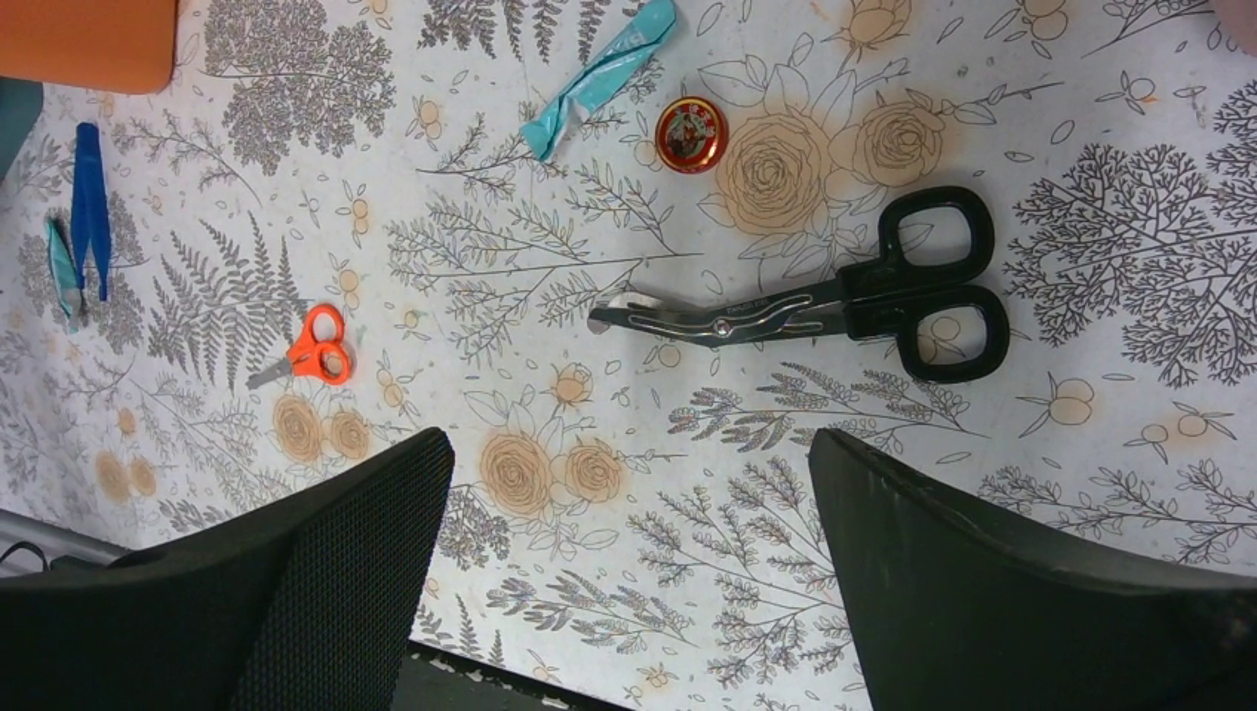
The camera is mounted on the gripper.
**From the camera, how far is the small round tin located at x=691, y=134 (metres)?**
0.223 metres

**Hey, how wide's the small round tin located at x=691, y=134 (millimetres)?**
26 millimetres

